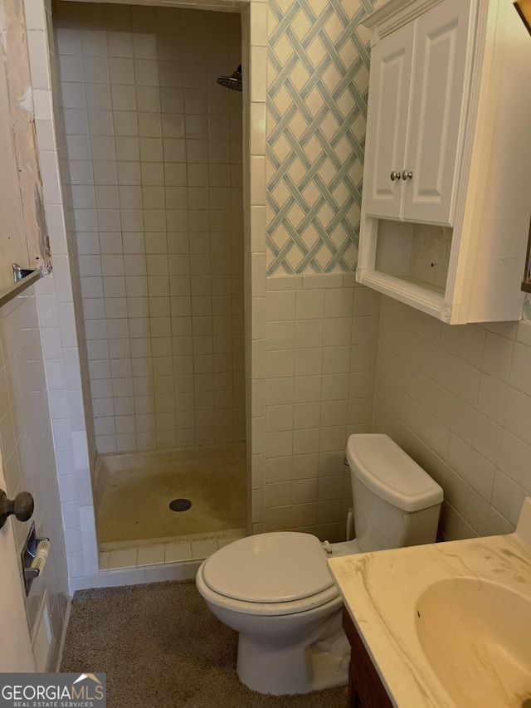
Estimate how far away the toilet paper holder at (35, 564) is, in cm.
129.4
